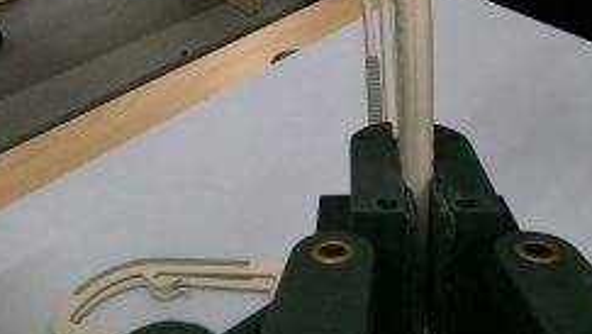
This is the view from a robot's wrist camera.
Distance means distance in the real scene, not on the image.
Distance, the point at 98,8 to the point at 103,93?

1.7 ft

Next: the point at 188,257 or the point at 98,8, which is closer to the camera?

the point at 188,257

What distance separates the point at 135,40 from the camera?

5.9 ft

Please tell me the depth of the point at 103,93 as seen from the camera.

5.2 ft

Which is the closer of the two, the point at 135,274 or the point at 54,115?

the point at 135,274

